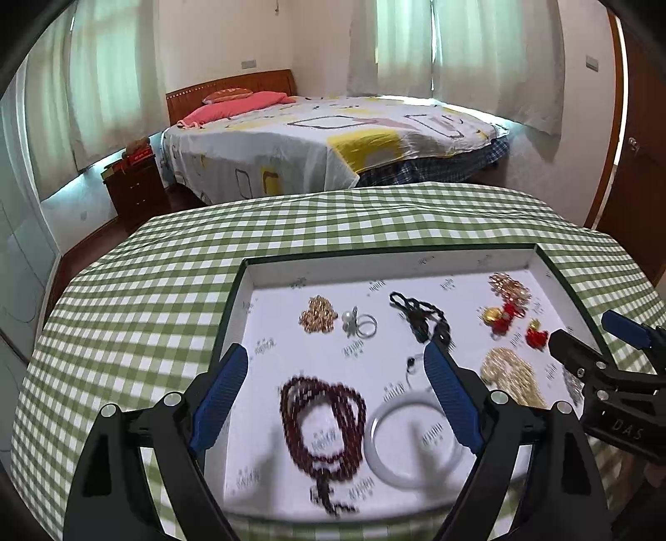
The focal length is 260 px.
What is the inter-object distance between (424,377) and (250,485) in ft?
0.481

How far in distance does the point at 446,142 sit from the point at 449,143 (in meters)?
0.035

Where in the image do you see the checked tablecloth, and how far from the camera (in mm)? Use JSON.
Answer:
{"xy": [167, 271], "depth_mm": 286}

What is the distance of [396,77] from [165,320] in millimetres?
1972

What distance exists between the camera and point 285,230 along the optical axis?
0.334 m

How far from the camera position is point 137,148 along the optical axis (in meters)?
1.304

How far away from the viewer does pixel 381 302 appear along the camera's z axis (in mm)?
231

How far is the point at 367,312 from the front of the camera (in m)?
0.223

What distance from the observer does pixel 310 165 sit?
0.499m

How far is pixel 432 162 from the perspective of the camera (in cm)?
70.3

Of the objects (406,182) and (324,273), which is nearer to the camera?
(324,273)

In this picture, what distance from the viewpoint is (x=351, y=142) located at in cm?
47.6

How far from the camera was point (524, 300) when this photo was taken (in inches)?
8.55

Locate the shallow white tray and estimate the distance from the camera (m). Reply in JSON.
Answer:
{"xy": [541, 266], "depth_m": 0.227}

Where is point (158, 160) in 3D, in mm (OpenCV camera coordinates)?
(-1540, -1021, 1634)

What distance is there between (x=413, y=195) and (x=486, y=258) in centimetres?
22.6

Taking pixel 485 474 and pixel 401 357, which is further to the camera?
pixel 401 357

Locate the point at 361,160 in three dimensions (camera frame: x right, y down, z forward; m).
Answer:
(0.052, -0.251, 0.504)

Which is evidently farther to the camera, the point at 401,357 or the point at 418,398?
the point at 401,357
